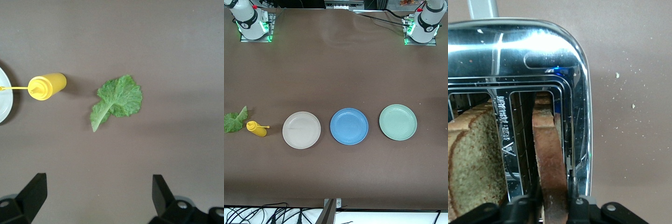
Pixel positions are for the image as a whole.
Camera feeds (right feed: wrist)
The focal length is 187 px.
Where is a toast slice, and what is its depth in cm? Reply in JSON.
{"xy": [550, 162], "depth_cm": 13.9}
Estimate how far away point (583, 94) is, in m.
0.153
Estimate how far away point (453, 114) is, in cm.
16.3
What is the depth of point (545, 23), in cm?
13.8
